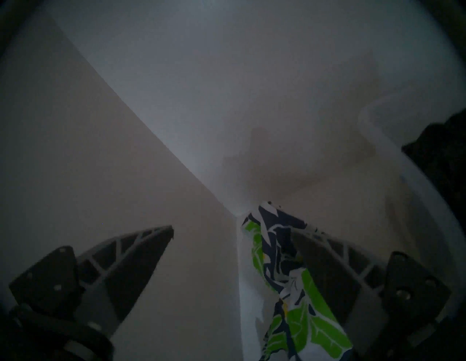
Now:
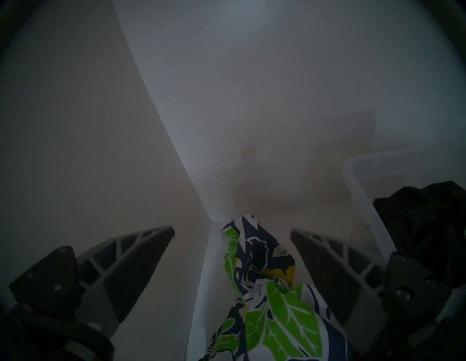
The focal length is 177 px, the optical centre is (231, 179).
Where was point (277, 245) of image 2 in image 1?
[305, 226]
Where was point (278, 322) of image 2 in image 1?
[322, 317]
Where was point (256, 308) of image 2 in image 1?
[295, 305]
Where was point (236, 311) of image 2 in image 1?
[280, 307]
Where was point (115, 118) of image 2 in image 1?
[99, 142]
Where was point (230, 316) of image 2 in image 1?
[276, 312]
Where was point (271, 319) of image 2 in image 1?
[313, 315]
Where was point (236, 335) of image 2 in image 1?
[285, 335]
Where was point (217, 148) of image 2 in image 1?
[216, 139]
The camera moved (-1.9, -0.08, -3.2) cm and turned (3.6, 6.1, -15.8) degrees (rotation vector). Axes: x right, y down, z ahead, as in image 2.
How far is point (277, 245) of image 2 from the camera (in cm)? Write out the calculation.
Same point in image 1: (305, 226)
Lens distortion: small
Corrected for the turn = (305, 226) rotated by (-3.6, -6.1, 15.8) degrees = (269, 252)
Shift in x = 269 − 277 = -8 px, too small to triangulate
Depth by eye ≈ 30.1 cm
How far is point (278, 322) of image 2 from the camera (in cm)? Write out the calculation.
Same point in image 1: (322, 317)
Lens distortion: too large to triangulate
Depth by eye ≈ 16.9 cm
